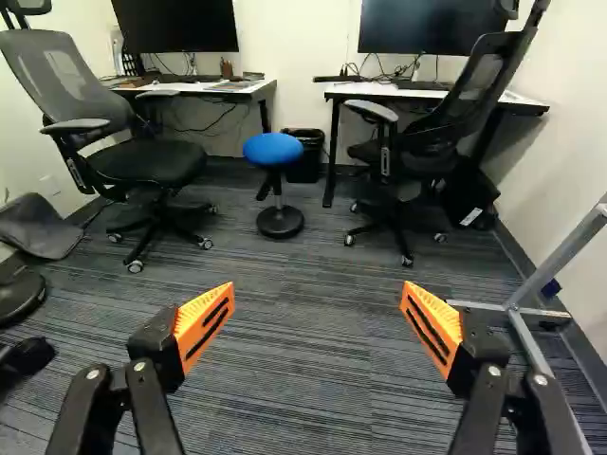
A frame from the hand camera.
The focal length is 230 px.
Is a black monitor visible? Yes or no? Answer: yes
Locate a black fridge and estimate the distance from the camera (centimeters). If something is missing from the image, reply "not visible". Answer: not visible
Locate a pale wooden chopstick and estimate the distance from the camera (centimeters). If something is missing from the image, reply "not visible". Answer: not visible
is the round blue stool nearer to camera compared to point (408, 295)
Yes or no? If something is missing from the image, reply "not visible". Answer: no
